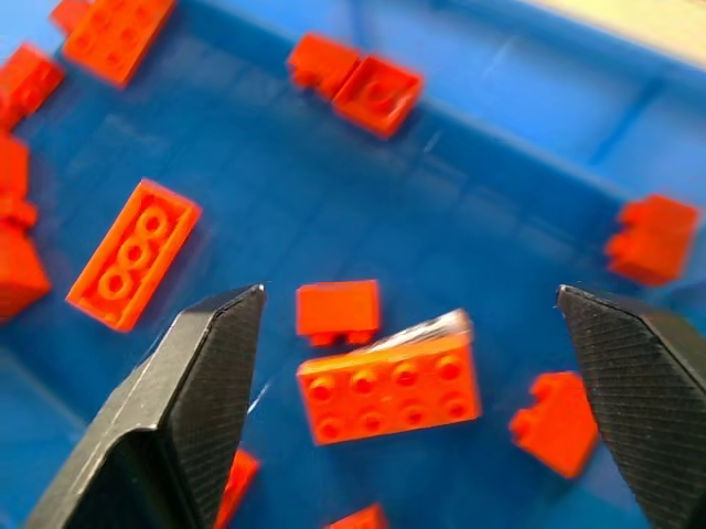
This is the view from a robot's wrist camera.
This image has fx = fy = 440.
**Could you estimate how far the orange brick near column 388, row 385 is from the camera? A rough figure will do.**
0.15 m

**Tell me how far into the scene the spot at column 406, row 387 sits, measured from the camera. A rough figure will do.**
0.14 m

**How far from the camera would you say the spot at column 672, row 260 is? A rough figure will do.**
0.15 m

**Verify: the spot at column 181, row 98 has smaller depth from the camera than the spot at column 188, row 320.**
no

**Need depth of the spot at column 289, row 268 from the camera. A rough figure will do.**
0.18 m

